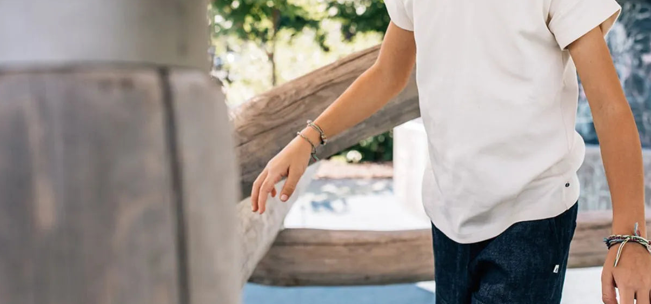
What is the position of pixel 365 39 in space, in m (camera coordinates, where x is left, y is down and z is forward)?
(-0.57, -1.59, 11.78)

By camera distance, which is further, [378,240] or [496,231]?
[378,240]

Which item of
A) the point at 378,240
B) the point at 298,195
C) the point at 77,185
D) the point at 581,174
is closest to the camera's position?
the point at 77,185

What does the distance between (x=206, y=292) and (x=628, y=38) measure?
7.51m

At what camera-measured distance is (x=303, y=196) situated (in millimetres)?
9239

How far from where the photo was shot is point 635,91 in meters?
7.39

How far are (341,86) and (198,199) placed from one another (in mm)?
2019

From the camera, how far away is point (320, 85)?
2417 mm

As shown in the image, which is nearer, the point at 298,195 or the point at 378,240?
the point at 378,240

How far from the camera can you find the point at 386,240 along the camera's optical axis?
281 centimetres

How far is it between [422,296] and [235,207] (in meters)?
4.99

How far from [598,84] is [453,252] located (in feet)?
1.45

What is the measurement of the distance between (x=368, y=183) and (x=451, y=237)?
28.6 feet

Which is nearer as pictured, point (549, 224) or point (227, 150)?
point (227, 150)

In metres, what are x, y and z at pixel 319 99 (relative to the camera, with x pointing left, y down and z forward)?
(0.02, -0.15, 2.41)

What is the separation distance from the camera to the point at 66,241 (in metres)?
0.40

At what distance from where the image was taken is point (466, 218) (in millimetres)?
1482

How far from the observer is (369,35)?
38.7 ft

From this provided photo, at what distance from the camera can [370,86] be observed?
1.64m

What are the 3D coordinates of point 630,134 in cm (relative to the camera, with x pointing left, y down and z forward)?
(-47, -3, 127)

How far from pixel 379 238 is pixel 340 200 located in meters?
6.09

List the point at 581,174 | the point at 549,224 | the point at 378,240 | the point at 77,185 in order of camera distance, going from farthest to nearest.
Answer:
the point at 581,174 > the point at 378,240 > the point at 549,224 > the point at 77,185

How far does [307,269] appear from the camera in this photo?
2831mm
